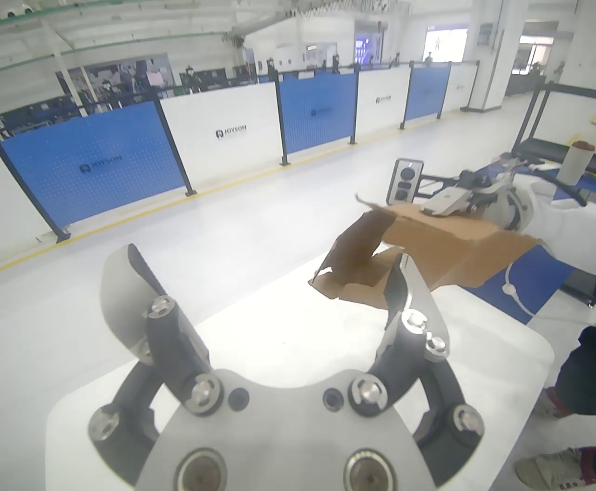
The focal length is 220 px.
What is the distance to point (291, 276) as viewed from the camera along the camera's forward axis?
0.69 m

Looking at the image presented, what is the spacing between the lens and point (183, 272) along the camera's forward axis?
5.855 ft

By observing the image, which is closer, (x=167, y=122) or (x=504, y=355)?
(x=504, y=355)

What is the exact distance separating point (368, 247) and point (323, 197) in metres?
2.41

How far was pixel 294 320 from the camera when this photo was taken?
1.871ft

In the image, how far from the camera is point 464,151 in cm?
313.1

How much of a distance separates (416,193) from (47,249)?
11.346ft

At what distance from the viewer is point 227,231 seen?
2.19 m

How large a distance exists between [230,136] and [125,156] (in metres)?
1.24

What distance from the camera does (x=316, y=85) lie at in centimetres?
306.9

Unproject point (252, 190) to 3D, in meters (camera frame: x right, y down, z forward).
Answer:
(-0.473, -0.701, 2.850)

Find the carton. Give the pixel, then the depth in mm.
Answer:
(442, 246), 157 mm

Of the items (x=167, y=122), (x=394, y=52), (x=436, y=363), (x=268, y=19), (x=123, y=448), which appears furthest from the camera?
(x=394, y=52)

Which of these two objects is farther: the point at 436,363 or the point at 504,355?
the point at 504,355

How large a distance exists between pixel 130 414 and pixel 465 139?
491.1 centimetres

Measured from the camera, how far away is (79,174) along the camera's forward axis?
2.25 metres

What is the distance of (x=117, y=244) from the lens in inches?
86.82

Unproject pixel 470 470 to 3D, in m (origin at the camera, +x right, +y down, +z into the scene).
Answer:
(0.292, 0.364, 0.313)
